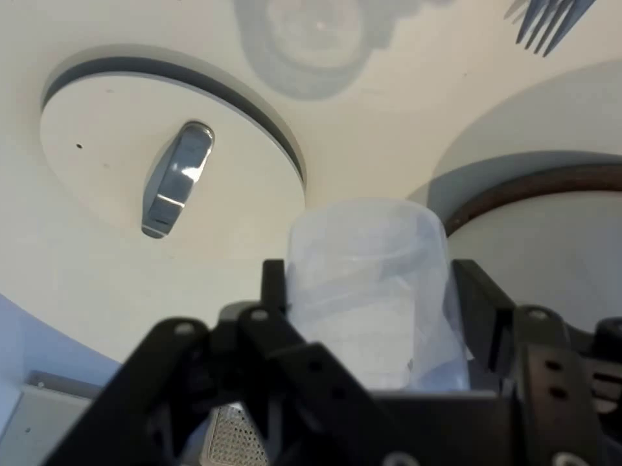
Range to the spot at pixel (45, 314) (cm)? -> Close to 68.8 centimetres.
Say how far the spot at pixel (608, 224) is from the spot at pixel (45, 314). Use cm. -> Around 70.9 centimetres, point to point.
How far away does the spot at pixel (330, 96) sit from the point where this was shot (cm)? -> Looks like 28.6 centimetres.
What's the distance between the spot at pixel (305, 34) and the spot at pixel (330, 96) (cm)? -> Around 4.2 centimetres.
